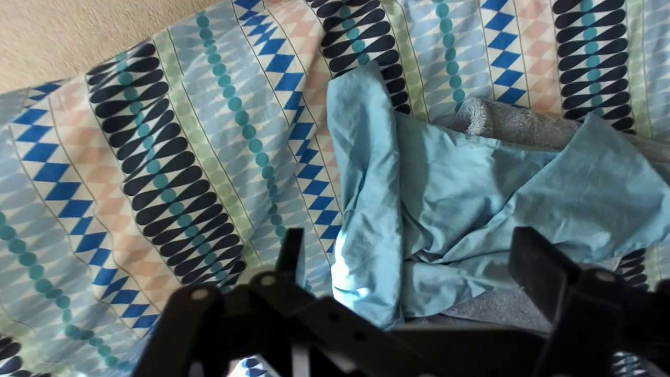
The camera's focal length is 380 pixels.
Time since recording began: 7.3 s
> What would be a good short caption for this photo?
Gripper above cloths on patterned fabric
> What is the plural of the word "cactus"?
Cacti or cactuses
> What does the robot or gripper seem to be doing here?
It seems to be handling or folding cloth.
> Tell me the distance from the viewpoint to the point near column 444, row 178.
52.4 cm, roughly.
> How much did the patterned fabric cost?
Can't tell from the photo
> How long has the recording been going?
7.3 s
